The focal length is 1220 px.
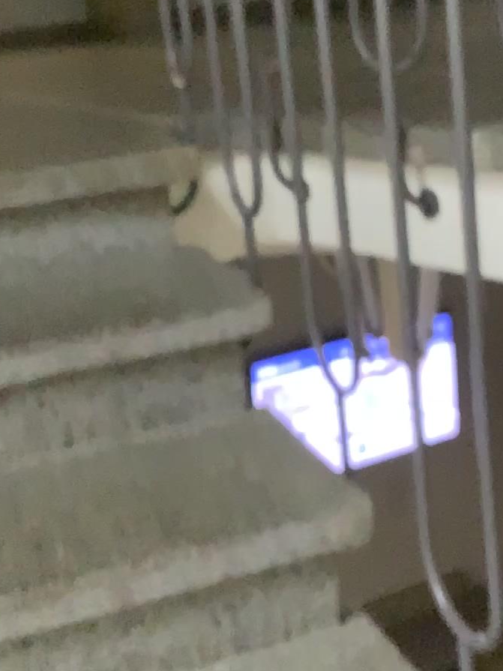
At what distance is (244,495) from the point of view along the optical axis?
1405 millimetres

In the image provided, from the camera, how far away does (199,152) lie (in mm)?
1738

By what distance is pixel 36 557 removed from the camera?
4.26ft

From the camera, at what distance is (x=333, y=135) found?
167cm

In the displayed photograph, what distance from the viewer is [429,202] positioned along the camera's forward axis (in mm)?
1482

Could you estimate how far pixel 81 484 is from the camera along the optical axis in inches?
57.7

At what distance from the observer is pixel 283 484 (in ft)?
4.68

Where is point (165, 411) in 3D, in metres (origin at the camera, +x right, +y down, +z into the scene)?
(-0.11, 0.10, 1.57)

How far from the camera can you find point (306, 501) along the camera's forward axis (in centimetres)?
138

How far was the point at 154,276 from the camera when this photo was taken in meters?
1.65
